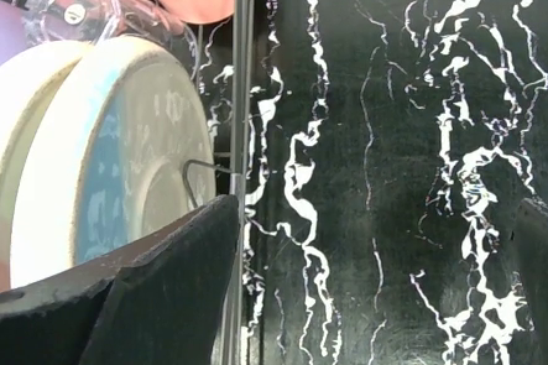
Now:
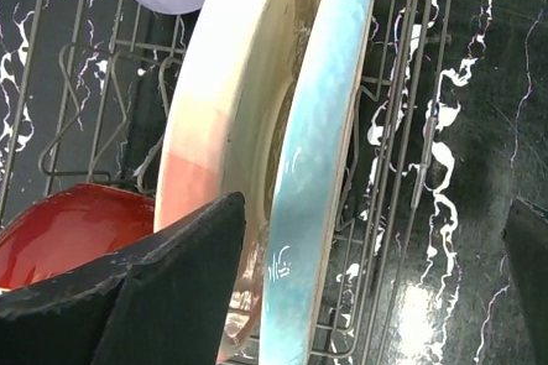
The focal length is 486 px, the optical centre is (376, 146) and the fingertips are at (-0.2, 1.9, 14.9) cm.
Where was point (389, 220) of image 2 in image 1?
[267, 280]
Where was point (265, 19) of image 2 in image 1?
[29, 119]
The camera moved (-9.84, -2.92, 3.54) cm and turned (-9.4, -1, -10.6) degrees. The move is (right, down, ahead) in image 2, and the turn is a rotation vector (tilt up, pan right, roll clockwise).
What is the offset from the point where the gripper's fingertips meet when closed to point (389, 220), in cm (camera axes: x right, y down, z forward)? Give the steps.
Same point in image 1: (267, 280)
Lens distortion: small
Without the rotation = (267, 280) rotated by (9.4, 1, 10.6) degrees = (264, 177)
Parallax in x = 264 - 389 = -125 px
Pixels from centre = 264 - 376 = -112 px
Depth = (focal length * move right - pixels from centre * move ahead) / parallax = (486 * (-9.84) - (-112) * 3.54) / (-125) = (-4782.24 - (-396.48)) / (-125) = -4385.76 / (-125) = 35.1 cm
Right of the camera = (x - centre x) * depth / focal length = (389 - 376) * 35.1 / 486 = 0.9 cm
Down from the camera = (y - centre y) * depth / focal length = (220 - 146) * 35.1 / 486 = 5.3 cm
Offset = (right, down, depth) - fingertips = (0.9, 5.3, 35.1) - (-0.2, 1.9, 14.9) = (1.1, 3.4, 20.2) cm
Would the fingertips close on that exact spot? no
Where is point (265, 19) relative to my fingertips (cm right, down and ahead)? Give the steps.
Same point in image 1: (29, 119)
Lens distortion: small
Without the rotation = (29, 119) rotated by (9.4, 1, 10.6) degrees = (49, -26)
Parallax in x = 49 - 265 = -216 px
Pixels from centre = 49 - 376 = -327 px
Depth = (focal length * move right - pixels from centre * move ahead) / parallax = (486 * (-9.84) - (-327) * 3.54) / (-216) = (-4782.24 - (-1157.58)) / (-216) = -3624.66 / (-216) = 16.8 cm
Right of the camera = (x - centre x) * depth / focal length = (265 - 376) * 16.8 / 486 = -3.8 cm
Down from the camera = (y - centre y) * depth / focal length = (19 - 146) * 16.8 / 486 = -4.4 cm
Offset = (right, down, depth) - fingertips = (-3.8, -4.4, 16.8) - (-0.2, 1.9, 14.9) = (-3.6, -6.3, 1.9) cm
Would the fingertips close on that exact spot? no
